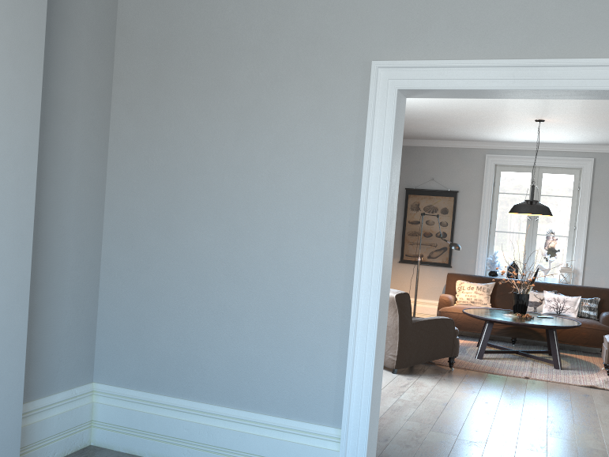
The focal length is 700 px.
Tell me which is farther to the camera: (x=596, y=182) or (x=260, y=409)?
(x=596, y=182)

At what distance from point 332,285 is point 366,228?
13.4 inches

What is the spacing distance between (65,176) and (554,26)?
2.51 metres

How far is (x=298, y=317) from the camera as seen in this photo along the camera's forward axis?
3.63 metres

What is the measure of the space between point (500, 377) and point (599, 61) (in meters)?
4.47

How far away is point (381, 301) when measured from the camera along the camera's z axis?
3511 millimetres

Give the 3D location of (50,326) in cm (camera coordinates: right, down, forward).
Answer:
(-135, 52, 365)

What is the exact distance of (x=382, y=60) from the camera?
3507 mm

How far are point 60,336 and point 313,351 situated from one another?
1380 millimetres

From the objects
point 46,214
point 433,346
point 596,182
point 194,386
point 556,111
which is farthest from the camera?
point 596,182

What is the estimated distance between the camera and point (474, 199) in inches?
410

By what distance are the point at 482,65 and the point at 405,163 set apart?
7.48m

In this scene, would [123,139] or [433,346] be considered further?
[433,346]

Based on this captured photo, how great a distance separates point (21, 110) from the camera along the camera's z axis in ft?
9.70

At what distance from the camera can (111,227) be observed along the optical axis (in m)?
4.01

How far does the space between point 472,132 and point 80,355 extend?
6.87m

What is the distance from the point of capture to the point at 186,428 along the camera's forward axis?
3.78 m

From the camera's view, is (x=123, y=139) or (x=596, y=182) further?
(x=596, y=182)

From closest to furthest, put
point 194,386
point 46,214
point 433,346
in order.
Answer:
point 46,214 < point 194,386 < point 433,346

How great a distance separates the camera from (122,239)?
399 centimetres

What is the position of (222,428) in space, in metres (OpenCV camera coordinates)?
(-0.44, 1.08, 3.71)

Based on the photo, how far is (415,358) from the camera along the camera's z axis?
6.78 metres

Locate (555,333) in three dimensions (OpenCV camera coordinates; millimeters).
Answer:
(2730, 1142, 7718)
